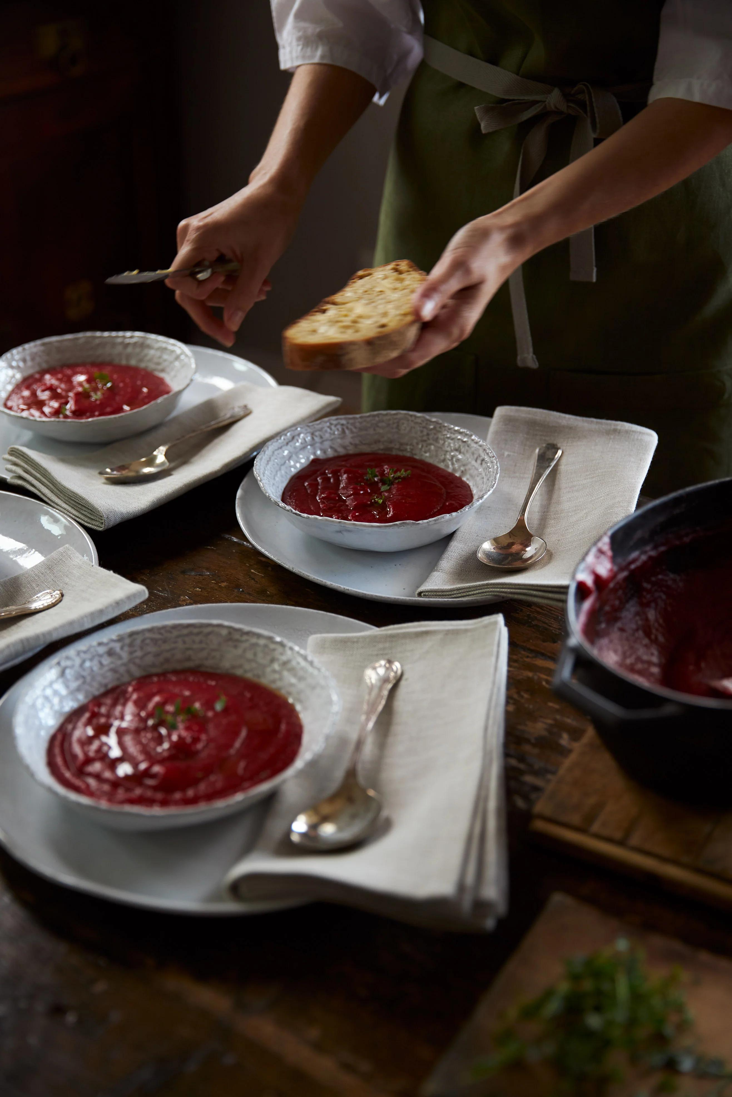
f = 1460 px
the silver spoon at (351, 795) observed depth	823 mm
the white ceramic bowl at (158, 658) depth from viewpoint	900 mm
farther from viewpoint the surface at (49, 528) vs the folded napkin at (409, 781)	The surface at (49, 528)
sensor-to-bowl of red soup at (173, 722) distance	845 mm
